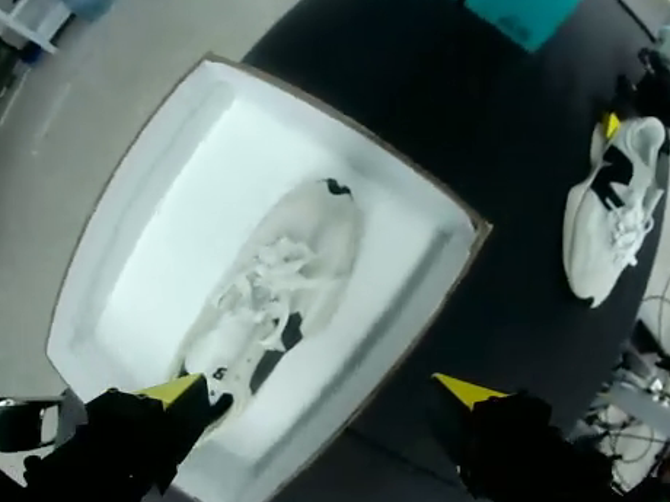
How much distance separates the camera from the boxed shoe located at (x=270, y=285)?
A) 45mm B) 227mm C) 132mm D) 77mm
B
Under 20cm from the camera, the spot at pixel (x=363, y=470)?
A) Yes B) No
B
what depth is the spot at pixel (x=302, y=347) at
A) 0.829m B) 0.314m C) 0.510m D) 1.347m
B
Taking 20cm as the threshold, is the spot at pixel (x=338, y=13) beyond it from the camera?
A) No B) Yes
B
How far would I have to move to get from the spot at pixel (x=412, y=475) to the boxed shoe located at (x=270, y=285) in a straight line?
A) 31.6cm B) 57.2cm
A
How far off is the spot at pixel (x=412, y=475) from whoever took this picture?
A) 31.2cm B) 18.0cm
A
